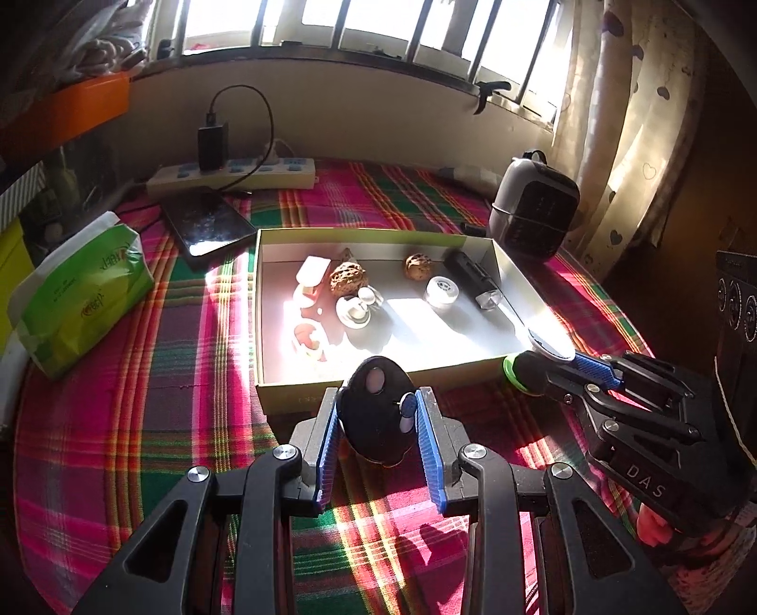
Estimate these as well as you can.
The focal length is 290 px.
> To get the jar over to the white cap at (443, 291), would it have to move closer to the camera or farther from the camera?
Farther
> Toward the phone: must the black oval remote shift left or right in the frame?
Left
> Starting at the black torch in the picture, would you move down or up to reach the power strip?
Up
